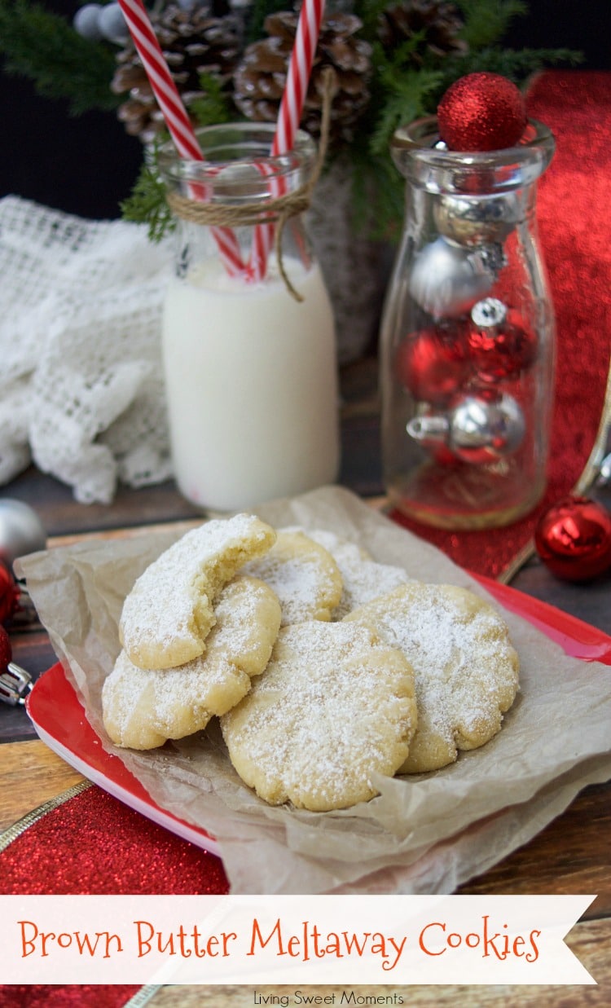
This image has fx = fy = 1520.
The actual distance between the red ornament at column 481, row 113 and the scalloped cookie at column 323, row 718 is close to 0.207m.
Side to side, the width of the scalloped cookie at column 323, row 718 is about 0.056m.
The physical width of the red ornament at column 481, row 113 comes out to 0.029m.
The true width of the silver ornament at column 474, row 429 is 0.025m.
